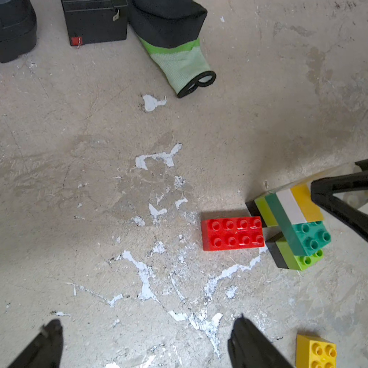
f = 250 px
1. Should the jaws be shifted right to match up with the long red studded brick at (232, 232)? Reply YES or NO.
YES.
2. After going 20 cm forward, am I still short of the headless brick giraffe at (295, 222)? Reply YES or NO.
NO.
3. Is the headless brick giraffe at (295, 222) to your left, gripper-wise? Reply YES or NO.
NO.
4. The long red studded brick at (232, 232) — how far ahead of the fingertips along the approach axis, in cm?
Roughly 15.7 cm.
